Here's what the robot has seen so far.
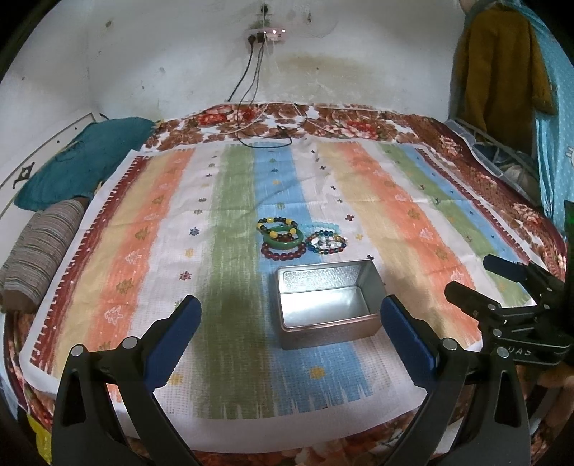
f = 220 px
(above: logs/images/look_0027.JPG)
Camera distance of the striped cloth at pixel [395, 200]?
52.7 cm.
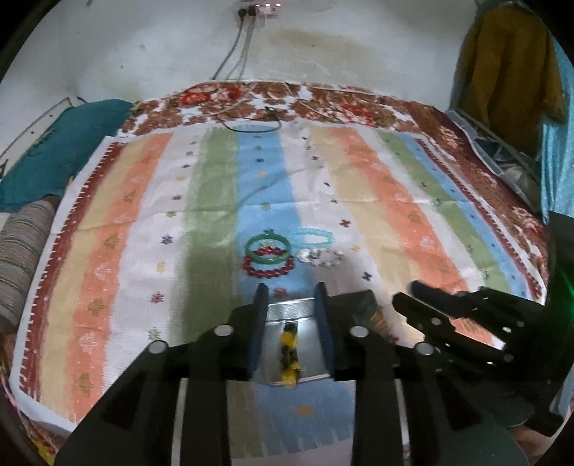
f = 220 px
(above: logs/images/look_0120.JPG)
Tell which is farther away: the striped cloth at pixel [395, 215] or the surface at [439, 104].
The surface at [439, 104].
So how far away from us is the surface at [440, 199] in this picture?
51.5 cm.
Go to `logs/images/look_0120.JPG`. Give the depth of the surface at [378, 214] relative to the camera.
43.3 cm.
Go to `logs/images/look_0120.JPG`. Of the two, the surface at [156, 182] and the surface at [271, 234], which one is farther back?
The surface at [156, 182].
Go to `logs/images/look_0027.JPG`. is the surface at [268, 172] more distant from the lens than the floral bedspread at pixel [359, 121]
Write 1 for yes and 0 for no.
0
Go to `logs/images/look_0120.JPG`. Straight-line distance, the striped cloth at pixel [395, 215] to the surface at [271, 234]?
27.0 cm.
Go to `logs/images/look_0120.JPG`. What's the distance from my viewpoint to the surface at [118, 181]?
42.9 cm.
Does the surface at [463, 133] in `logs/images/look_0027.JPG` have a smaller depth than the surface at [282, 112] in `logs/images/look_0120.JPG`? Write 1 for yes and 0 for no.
0
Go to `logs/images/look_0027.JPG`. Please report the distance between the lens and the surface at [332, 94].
91.9 cm.
